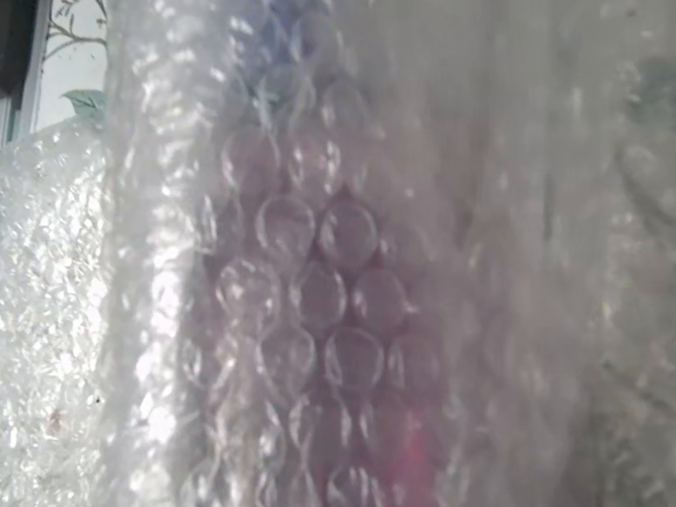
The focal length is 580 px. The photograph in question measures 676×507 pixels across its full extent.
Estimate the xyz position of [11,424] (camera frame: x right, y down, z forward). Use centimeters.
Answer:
(-11.6, 5.6, 19.1)

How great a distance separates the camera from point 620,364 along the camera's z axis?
0.123 m

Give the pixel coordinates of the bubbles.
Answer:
[324,368]

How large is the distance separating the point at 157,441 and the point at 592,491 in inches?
3.45

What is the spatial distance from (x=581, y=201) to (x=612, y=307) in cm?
2.2

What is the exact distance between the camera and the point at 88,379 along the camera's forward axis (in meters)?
0.181

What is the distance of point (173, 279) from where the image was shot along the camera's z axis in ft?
0.294

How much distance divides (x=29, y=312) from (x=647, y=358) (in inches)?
7.44

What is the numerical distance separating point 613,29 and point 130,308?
11.7 cm

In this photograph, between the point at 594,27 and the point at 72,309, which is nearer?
the point at 594,27

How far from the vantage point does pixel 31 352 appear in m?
0.194

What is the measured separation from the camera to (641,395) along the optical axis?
12.0 cm

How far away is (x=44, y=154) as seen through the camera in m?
0.207

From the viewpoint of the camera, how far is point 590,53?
14.2 centimetres

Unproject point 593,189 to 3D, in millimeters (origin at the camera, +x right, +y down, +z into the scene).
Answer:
(54, -12, 134)

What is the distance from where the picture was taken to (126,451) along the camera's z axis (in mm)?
87
